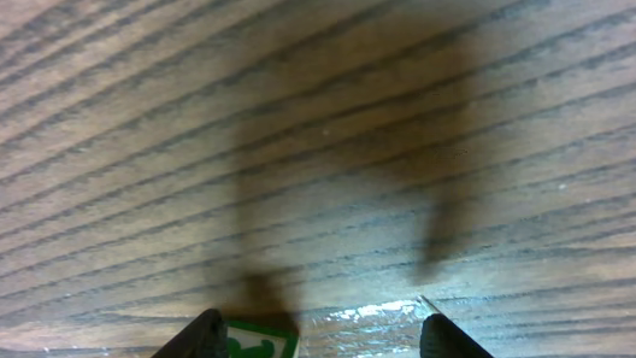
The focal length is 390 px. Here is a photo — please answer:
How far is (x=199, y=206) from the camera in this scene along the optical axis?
0.360 feet

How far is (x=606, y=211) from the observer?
3.54 inches

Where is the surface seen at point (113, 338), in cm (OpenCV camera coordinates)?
(-7.0, 5.4, 13.4)

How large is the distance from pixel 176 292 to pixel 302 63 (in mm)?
80

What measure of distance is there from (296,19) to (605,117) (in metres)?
0.071

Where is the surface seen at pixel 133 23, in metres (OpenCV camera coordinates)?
(-0.044, -0.037, 0.095)

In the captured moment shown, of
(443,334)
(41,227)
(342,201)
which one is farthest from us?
(41,227)

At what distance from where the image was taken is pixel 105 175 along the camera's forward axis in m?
0.112

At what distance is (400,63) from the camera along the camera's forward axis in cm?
8.7

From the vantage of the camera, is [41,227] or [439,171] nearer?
[439,171]

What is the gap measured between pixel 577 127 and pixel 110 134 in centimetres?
11.6

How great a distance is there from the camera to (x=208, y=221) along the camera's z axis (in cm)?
11.1

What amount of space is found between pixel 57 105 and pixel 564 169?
0.129 m

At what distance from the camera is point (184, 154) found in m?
0.105

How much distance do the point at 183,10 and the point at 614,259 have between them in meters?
0.121

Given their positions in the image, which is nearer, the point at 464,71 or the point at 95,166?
the point at 464,71

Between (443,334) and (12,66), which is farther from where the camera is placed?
(12,66)

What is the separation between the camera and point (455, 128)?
9.0 centimetres

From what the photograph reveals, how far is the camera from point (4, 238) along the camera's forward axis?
12.7 centimetres

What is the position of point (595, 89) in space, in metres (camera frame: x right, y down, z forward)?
(0.060, -0.019, 0.082)

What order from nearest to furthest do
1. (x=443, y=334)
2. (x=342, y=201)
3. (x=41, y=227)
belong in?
(x=443, y=334)
(x=342, y=201)
(x=41, y=227)

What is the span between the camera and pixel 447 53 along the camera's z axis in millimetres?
85
